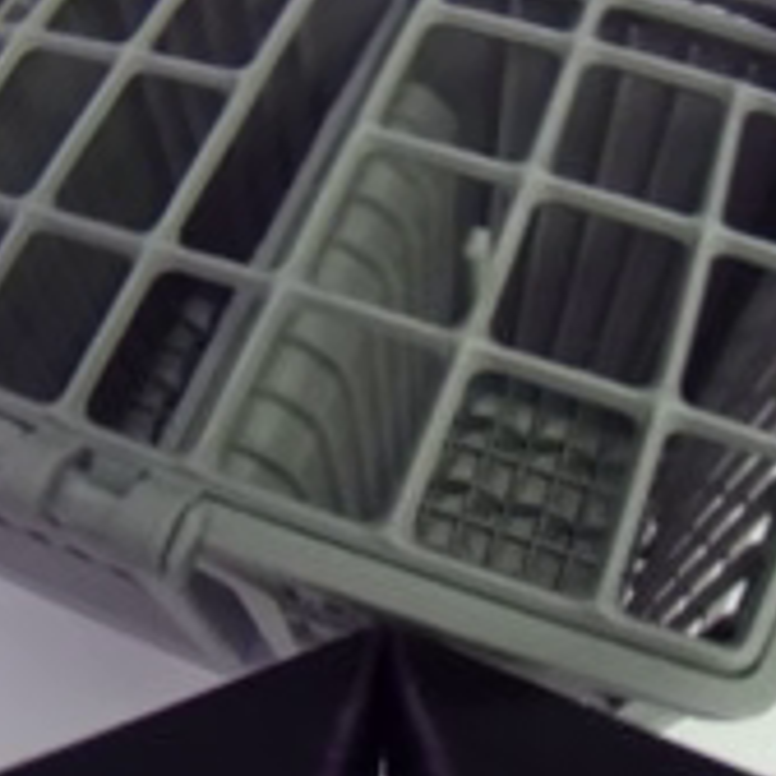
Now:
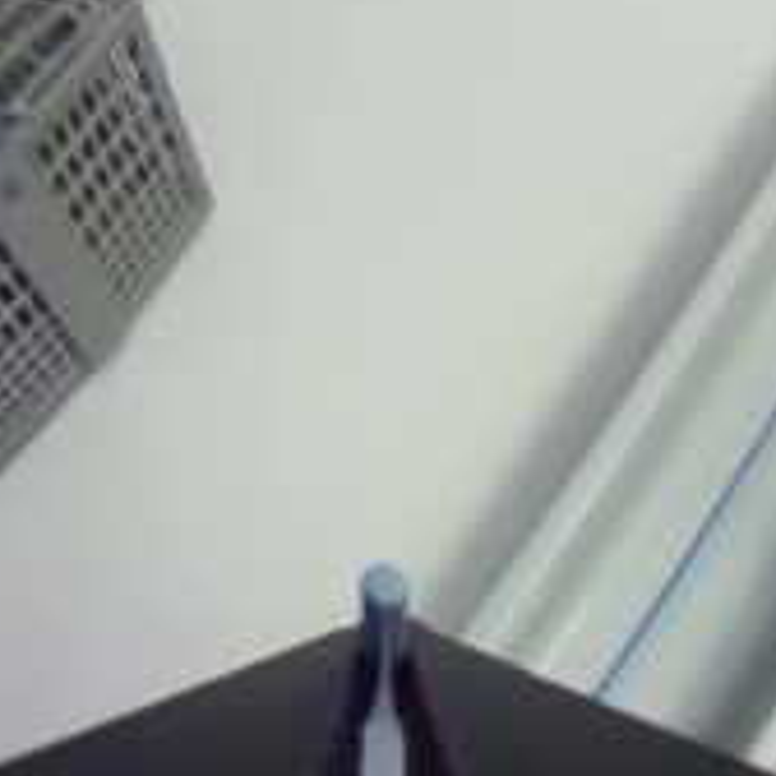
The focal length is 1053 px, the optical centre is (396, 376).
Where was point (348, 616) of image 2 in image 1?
out of view
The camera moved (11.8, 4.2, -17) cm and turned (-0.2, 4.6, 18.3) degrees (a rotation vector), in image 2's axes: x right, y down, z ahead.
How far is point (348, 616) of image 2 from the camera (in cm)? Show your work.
Match in image 1: out of view, so can't triangulate
Depth by eye: about 32.5 cm
